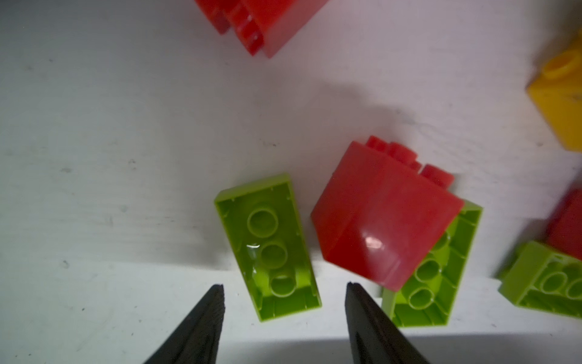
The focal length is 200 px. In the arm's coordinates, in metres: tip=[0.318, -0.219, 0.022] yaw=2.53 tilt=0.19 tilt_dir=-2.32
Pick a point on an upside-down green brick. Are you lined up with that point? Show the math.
Upside-down green brick: at (267, 246)
Spot straight below the gripper: (285, 291)
Gap right in the picture ≈ -0.007 m
Gap up in the picture ≈ 0.023 m
Picture right, in the arm's axes = (cos(yaw), sin(yaw)) = (cos(2.53), sin(2.53)) = (-0.819, 0.574)
Picture up, in the arm's axes = (-sin(yaw), cos(yaw)) = (-0.574, -0.819)
Move = gap right × picture right + gap up × picture up = -0.007 × (-0.819, 0.574) + 0.023 × (-0.574, -0.819) = (-0.007, -0.023) m
Target = tip + move = (0.318, -0.219) + (-0.007, -0.023) = (0.311, -0.242) m
Length of the move = √((-0.007)² + (-0.023)²) = 0.024 m
Lined up (within 0.02 m)? 0.024 ≥ 0.02, so no
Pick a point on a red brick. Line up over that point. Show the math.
Red brick: at (384, 214)
Spot straight below the gripper: (285, 291)
Gap right in the picture ≈ 0.032 m
Gap up in the picture ≈ 0.045 m
Picture right, in the arm's axes = (cos(yaw), sin(yaw)) = (cos(2.53), sin(2.53)) = (-0.819, 0.574)
Picture up, in the arm's axes = (-sin(yaw), cos(yaw)) = (-0.574, -0.819)
Move = gap right × picture right + gap up × picture up = 0.032 × (-0.819, 0.574) + 0.045 × (-0.574, -0.819) = (-0.052, -0.018) m
Target = tip + move = (0.318, -0.219) + (-0.052, -0.018) = (0.266, -0.237) m
Length of the move = √((-0.052)² + (-0.018)²) = 0.055 m
Already lined up (within 0.02 m)? 0.055 ≥ 0.02, so no
